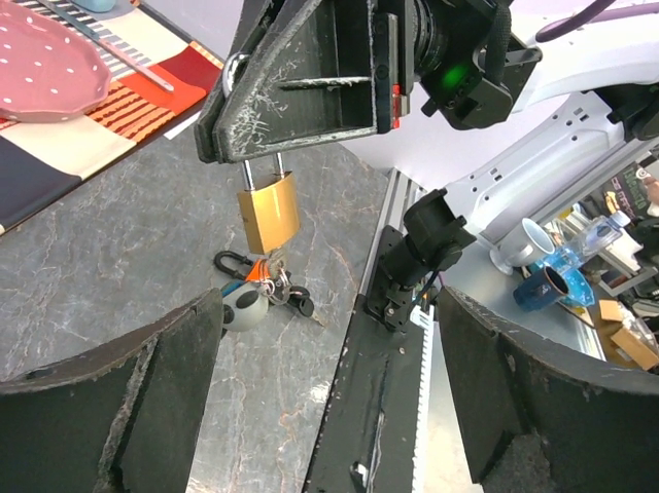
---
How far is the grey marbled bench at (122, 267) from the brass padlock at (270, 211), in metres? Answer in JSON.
{"result_m": 0.292}
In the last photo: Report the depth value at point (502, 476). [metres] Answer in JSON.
{"result_m": 0.092}
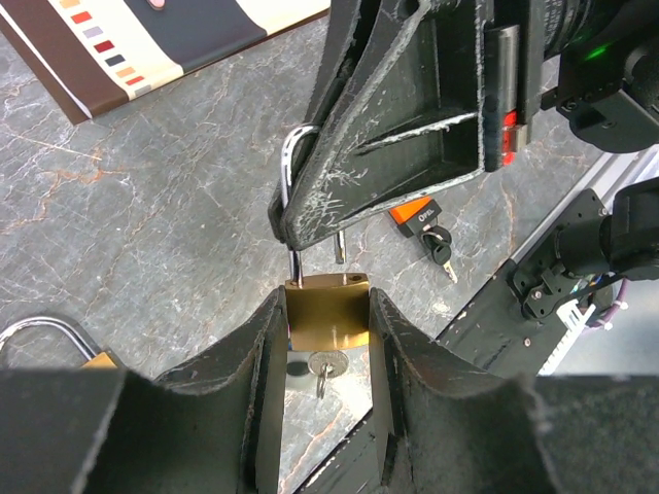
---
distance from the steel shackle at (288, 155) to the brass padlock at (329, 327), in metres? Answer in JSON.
{"result_m": 0.063}
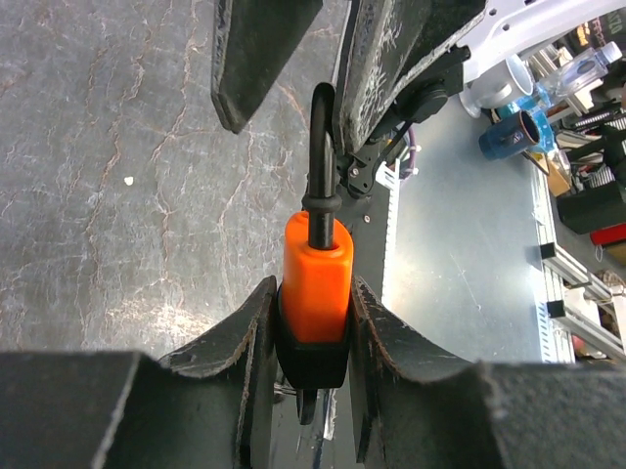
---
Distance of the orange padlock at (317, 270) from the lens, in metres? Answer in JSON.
{"result_m": 0.101}
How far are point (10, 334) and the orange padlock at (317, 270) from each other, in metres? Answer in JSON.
{"result_m": 0.217}
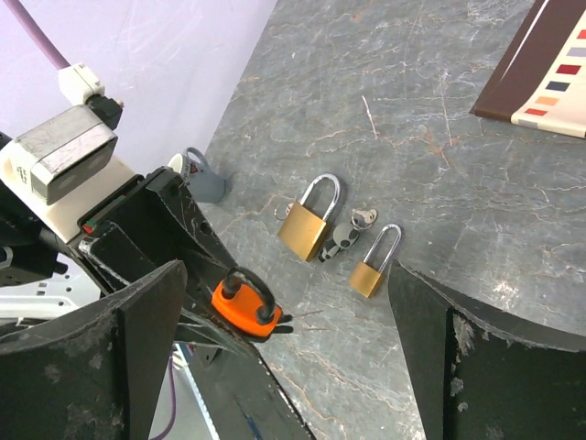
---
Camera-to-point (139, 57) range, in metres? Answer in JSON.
{"result_m": 0.655}
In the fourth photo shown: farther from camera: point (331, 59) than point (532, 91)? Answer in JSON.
{"result": true}
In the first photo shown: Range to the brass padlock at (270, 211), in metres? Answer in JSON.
{"result_m": 0.158}
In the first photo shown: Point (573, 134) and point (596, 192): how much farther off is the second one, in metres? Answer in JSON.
{"result_m": 1.012}
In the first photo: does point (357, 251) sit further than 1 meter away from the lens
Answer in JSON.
{"result": false}
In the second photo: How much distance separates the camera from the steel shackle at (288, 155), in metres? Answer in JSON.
{"result_m": 0.136}
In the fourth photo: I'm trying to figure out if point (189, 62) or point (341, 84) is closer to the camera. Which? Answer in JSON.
{"result": "point (341, 84)"}
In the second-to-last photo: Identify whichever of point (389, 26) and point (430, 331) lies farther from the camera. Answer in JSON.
{"result": "point (430, 331)"}
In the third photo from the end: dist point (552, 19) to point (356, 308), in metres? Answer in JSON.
{"result_m": 0.137}
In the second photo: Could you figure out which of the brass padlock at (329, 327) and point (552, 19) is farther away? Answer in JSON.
{"result": "point (552, 19)"}
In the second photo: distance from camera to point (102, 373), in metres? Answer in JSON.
{"result_m": 0.035}
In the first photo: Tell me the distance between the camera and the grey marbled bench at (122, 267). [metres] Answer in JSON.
{"result_m": 0.386}
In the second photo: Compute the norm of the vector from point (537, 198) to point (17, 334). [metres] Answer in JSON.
{"result_m": 0.532}
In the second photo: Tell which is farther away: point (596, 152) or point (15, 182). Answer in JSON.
{"result": "point (596, 152)"}
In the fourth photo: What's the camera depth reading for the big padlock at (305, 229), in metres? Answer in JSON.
{"result_m": 0.415}
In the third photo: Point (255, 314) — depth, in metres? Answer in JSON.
{"result_m": 0.101}
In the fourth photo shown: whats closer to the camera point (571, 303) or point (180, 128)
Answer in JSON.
{"result": "point (571, 303)"}
